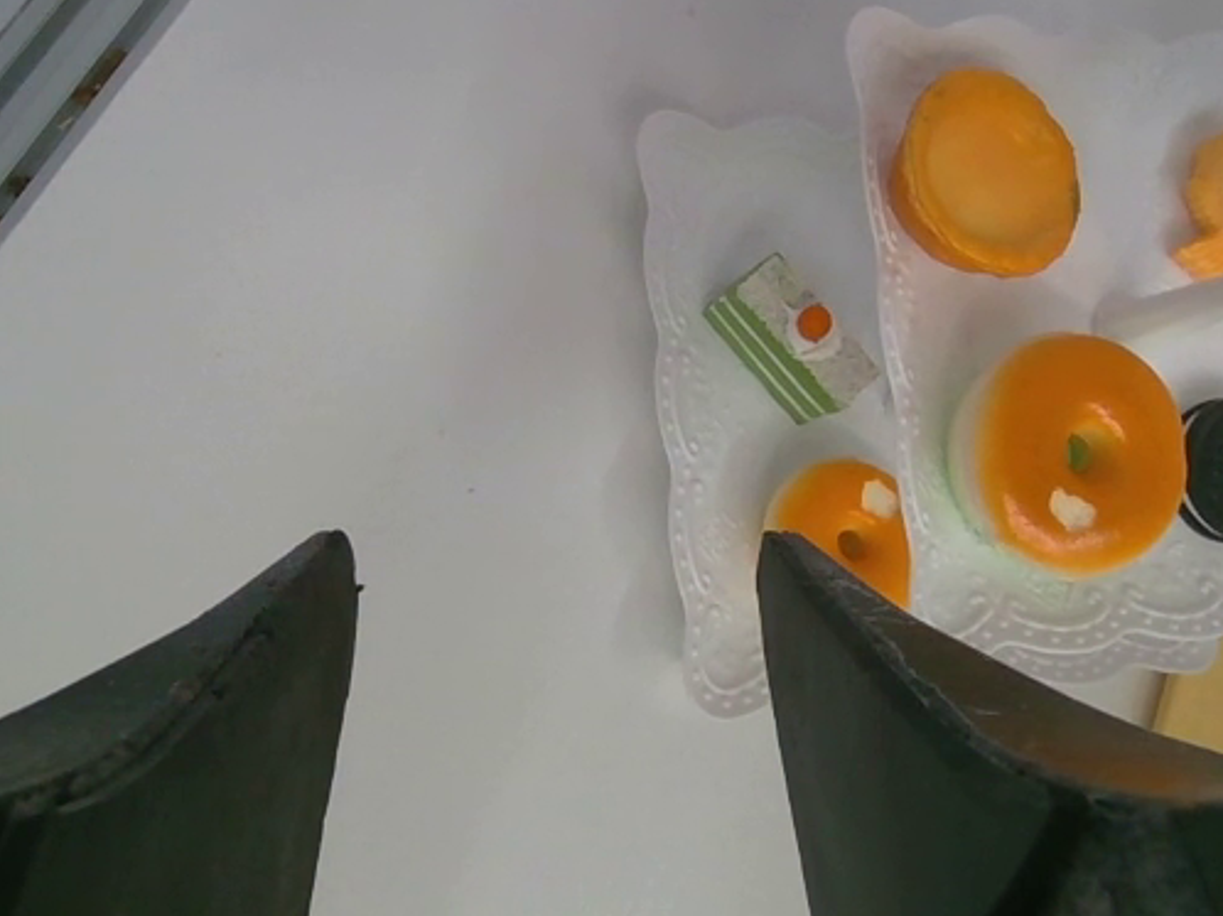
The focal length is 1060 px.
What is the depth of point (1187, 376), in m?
0.336
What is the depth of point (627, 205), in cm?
45.0
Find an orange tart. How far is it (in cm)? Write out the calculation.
Pixel: (1064, 455)
Endpoints: (977, 383), (1170, 527)
Size in pixels = sqrt((1170 - 977)**2 + (527 - 383)**2) = 241 px
Actual size ~ 6.9 cm
Depth = focal length * actual size / size in pixels = 1060 * 6.9 / 241 = 30.3 cm
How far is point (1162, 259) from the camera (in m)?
0.343
